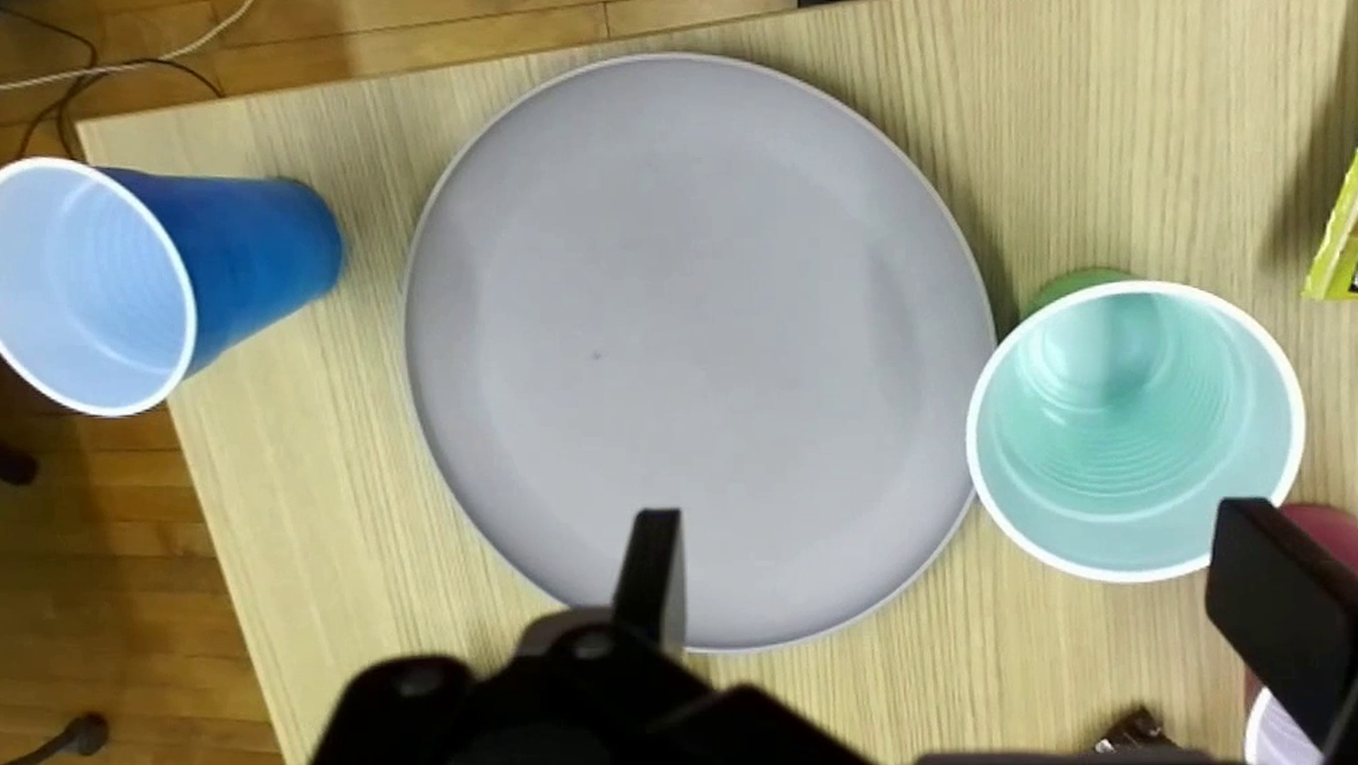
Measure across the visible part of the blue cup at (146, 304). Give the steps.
Physical span ~ 9.0 cm
Endpoints: (136, 412), (159, 176)
Span in pixels = sqrt((159 - 136)**2 + (412 - 176)**2) = 237 px
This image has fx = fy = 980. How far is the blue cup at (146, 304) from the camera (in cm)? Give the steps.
Depth = focal length * physical span / span in pixels = 980 * 9.0 / 237 = 37.2 cm
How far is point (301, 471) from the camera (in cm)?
50.3
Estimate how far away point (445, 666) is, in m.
0.111
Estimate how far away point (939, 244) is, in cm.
38.4
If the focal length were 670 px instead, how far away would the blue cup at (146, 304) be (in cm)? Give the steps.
Depth = focal length * physical span / span in pixels = 670 * 9.0 / 237 = 25.4 cm
